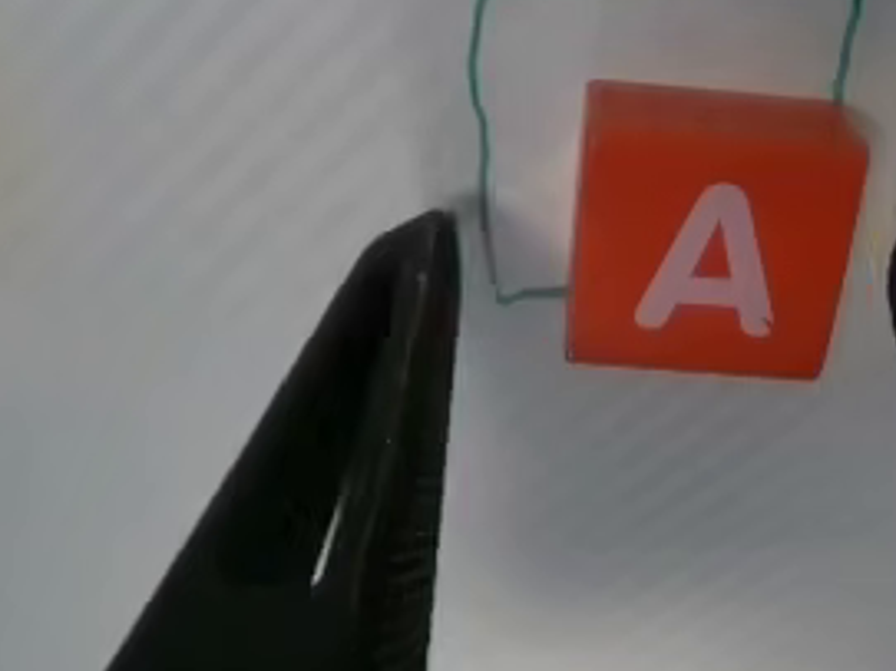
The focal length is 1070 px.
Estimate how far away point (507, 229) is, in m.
0.126
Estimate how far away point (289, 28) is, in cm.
11.6
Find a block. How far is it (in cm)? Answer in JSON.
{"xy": [715, 226], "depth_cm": 10.7}
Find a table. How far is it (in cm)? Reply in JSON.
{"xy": [41, 527], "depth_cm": 14.8}
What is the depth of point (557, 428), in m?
0.139
